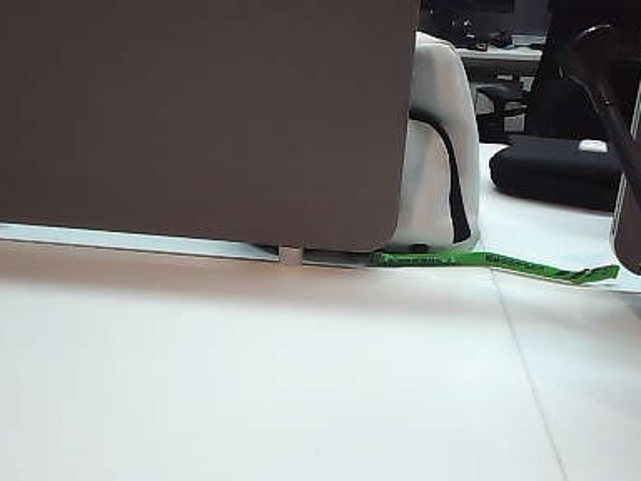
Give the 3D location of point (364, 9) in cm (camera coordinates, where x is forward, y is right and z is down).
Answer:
(65.0, 3.8, -19.7)

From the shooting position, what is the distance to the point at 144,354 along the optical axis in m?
0.551

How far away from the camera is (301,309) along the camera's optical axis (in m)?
0.639

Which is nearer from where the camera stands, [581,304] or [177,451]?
[177,451]

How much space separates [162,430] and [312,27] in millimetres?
370

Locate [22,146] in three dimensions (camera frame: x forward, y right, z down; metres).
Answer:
(0.720, -0.283, -0.089)

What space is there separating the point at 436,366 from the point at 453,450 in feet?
0.347

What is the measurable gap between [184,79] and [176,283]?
183 millimetres

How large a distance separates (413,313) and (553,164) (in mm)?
470

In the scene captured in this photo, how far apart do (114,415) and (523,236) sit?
0.552 meters

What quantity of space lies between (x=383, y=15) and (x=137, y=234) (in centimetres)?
33.6

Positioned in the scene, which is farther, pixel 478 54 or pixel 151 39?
pixel 478 54

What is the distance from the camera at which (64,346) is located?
1.836 ft

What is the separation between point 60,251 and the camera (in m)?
0.748

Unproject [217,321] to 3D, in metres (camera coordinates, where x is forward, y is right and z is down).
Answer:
(0.610, -0.083, 0.065)

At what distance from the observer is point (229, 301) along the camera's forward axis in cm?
65.1

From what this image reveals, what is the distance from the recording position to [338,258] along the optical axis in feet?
2.505

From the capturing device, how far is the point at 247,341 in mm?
580

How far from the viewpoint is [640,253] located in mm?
706

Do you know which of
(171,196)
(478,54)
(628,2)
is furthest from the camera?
(478,54)

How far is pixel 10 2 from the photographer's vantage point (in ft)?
2.212

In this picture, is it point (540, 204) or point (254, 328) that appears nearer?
point (254, 328)

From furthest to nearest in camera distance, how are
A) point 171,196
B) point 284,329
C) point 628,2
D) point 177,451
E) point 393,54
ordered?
point 628,2
point 171,196
point 393,54
point 284,329
point 177,451
